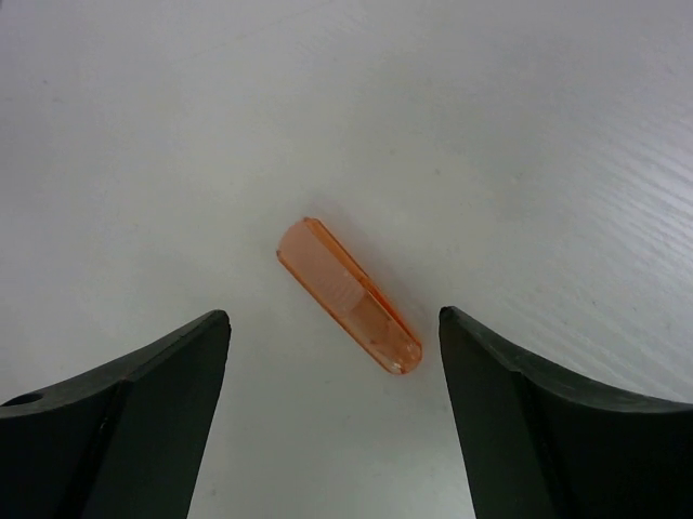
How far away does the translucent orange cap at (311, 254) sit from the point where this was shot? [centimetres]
19.9 centimetres

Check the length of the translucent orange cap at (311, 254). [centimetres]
8.6 centimetres

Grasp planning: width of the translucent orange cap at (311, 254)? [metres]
0.024 metres

